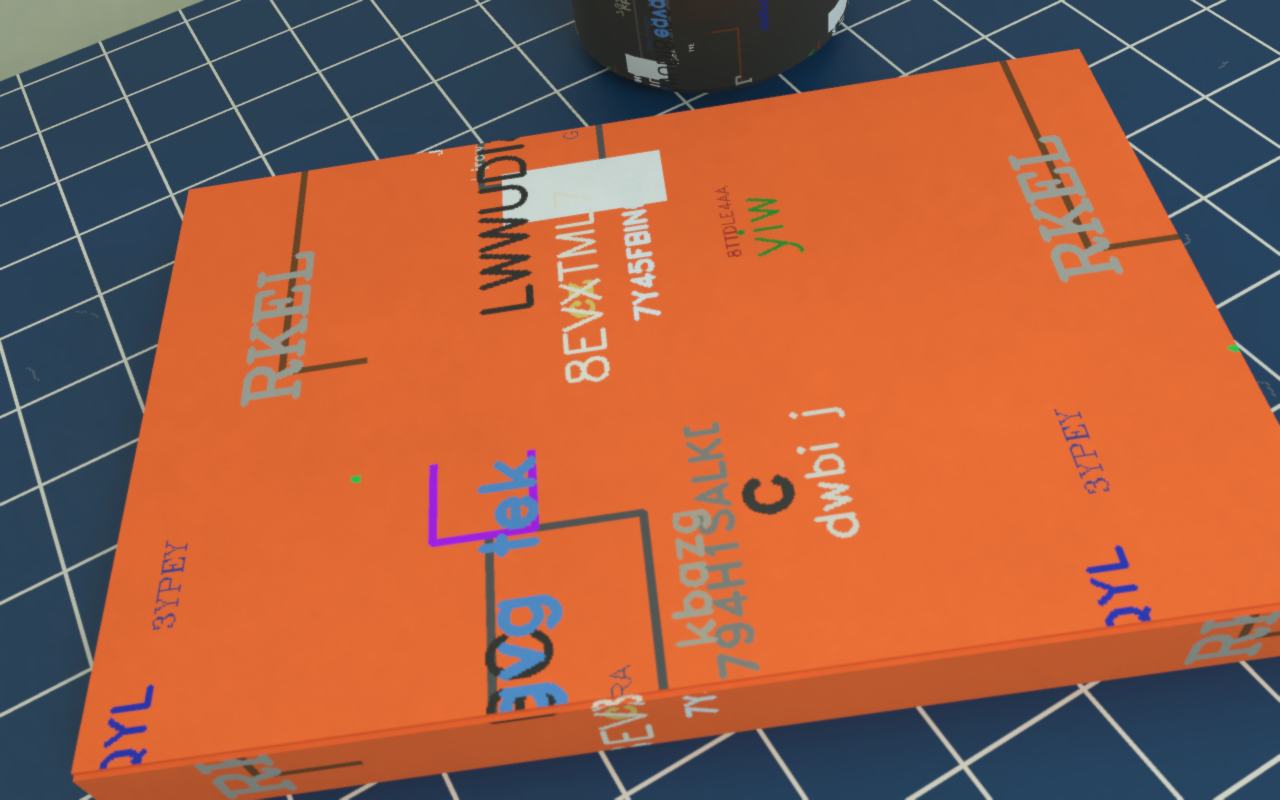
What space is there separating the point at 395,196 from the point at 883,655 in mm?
157

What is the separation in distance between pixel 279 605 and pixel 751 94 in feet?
0.597

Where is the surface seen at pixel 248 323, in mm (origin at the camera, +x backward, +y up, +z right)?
(-266, 17, -85)

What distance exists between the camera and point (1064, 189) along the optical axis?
26.2 centimetres

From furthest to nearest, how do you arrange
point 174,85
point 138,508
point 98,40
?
point 98,40
point 174,85
point 138,508

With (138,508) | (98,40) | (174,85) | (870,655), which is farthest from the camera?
(98,40)

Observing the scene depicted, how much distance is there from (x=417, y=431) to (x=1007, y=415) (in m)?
0.113

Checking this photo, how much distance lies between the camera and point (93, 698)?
21.4cm

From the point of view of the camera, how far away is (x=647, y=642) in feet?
0.682

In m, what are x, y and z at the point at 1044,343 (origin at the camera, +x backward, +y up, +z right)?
(-0.237, 0.011, 0.078)

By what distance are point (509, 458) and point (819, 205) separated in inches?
3.53

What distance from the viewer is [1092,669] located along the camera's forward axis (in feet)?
0.688

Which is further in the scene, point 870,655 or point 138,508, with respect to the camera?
point 138,508

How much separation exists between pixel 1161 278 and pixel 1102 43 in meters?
0.103

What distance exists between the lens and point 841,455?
0.744 feet

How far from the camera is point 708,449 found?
23.1 centimetres

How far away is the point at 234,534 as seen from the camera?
0.762 feet

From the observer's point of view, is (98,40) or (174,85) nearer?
(174,85)

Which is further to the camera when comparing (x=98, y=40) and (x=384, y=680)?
(x=98, y=40)

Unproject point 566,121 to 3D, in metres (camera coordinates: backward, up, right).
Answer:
(-0.326, 0.074, -0.019)

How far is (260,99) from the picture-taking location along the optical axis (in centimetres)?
34.8

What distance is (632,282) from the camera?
0.260 m

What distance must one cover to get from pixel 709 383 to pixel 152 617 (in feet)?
0.368
